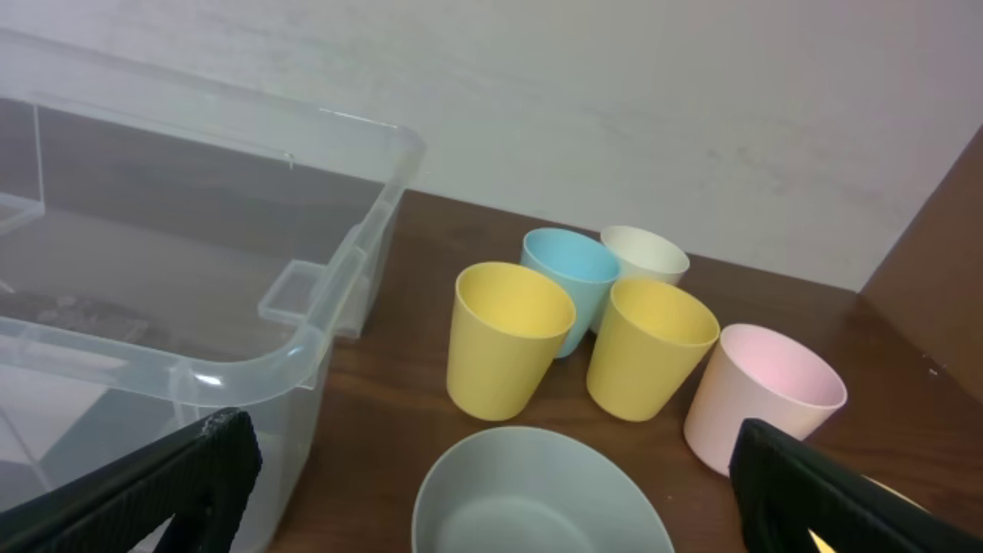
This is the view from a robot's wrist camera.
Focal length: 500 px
1. The gripper needs to line up with the white bowl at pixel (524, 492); what side-to-side move does that take? A rough figure will do.
right 2 cm
2. How far ahead of the fingertips, along the gripper's axis, is the blue cup? A rough figure will do.
30 cm
3. wrist camera vertical offset from the gripper axis to the white bowl
A rough figure will do.
down 15 cm
